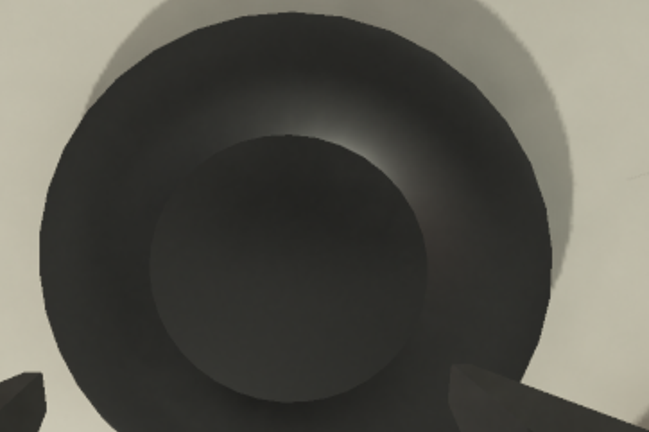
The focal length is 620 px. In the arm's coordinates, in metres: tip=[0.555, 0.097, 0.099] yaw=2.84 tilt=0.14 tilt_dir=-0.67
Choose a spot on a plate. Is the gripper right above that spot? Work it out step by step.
Plate: pixel (291, 248)
Where the gripper would land: (277, 274)
Error right in the image ≈ 0.005 m
Error up in the image ≈ 0.011 m
Image right, in the arm's axes = (cos(yaw), sin(yaw)) = (cos(2.84), sin(2.84)) = (-0.955, 0.297)
Image up, in the arm's axes = (-sin(yaw), cos(yaw)) = (-0.297, -0.955)
Move = error right × image right + error up × image up = 0.005 × (-0.955, 0.297) + 0.011 × (-0.297, -0.955) = (-0.008, -0.009) m
Target = tip + move = (0.555, 0.097) + (-0.008, -0.009) = (0.547, 0.088) m
Length of the move = √((-0.008)² + (-0.009)²) = 0.012 m
Lined up (within 0.02 m)? 0.012 < 0.02, so yes
